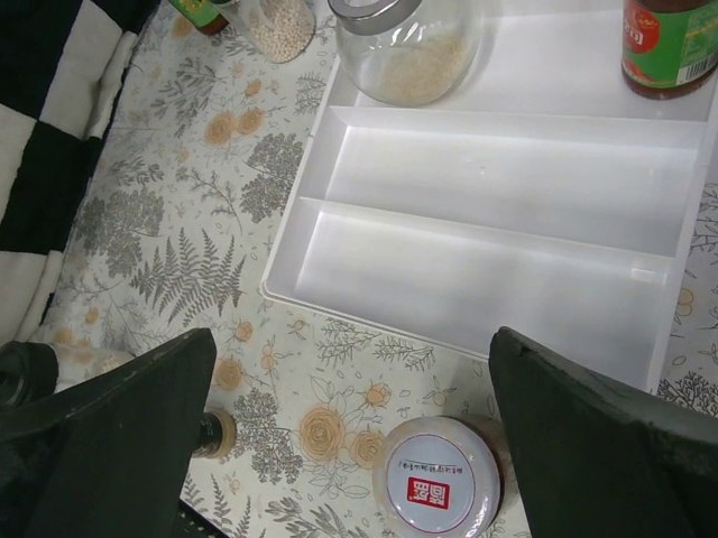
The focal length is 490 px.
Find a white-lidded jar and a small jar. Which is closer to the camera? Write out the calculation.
White-lidded jar: pixel (441, 465), depth ≈ 22.9 cm
Small jar: pixel (408, 39), depth ≈ 32.1 cm
Depths: 22.9 < 32.1
Answer: white-lidded jar
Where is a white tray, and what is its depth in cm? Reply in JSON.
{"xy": [491, 210], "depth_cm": 34.7}
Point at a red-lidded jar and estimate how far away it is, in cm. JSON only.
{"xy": [673, 28], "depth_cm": 24.8}
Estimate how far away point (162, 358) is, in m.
0.112
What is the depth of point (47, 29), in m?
0.515
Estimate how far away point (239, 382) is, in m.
0.417
